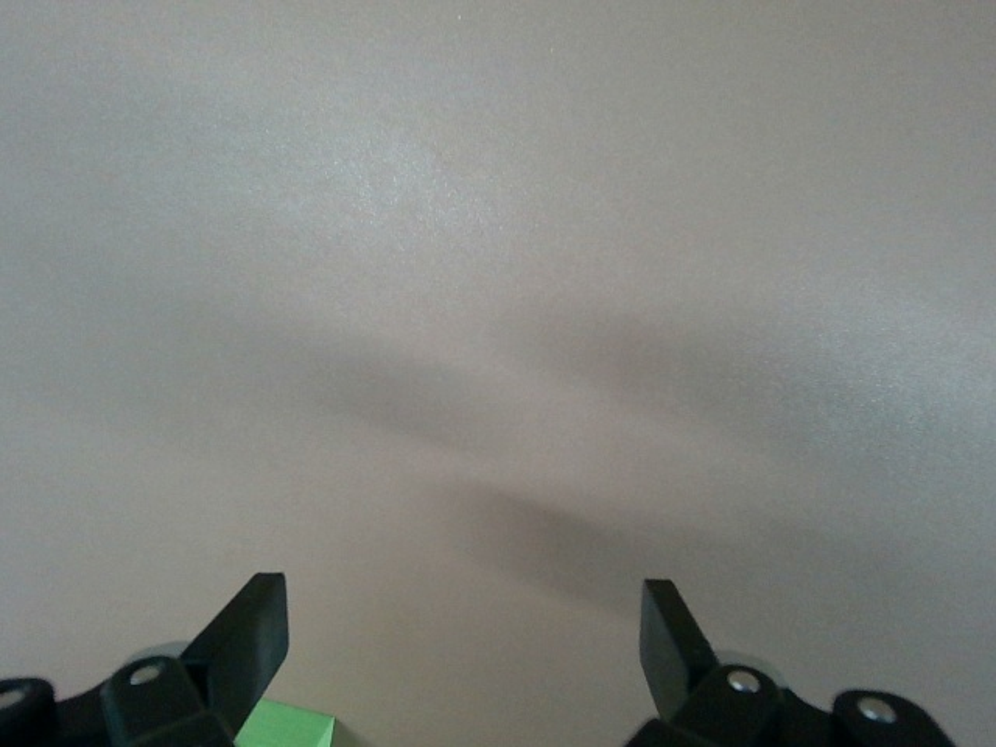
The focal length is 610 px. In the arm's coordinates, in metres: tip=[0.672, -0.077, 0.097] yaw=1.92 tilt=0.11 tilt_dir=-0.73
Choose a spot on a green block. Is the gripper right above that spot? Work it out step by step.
Green block: pixel (274, 724)
Spot straight below the gripper: (502, 489)
Error right in the image ~ -0.111 m
Error up in the image ~ -0.116 m
Image right, in the arm's axes = (cos(yaw), sin(yaw)) = (cos(1.92), sin(1.92)) = (-0.342, 0.940)
Image up, in the arm's axes = (-sin(yaw), cos(yaw)) = (-0.940, -0.342)
Move = error right * image right + error up * image up = -0.111 * (-0.342, 0.940) + (-0.116) * (-0.940, -0.342) = (0.147, -0.065) m
Target = tip + move = (0.672, -0.077) + (0.147, -0.065) = (0.819, -0.142) m
Distance to move = sqrt(0.147**2 + (-0.065)**2) = 0.161 m
Lined up (within 0.02 m)? 0.161 >= 0.02, so no
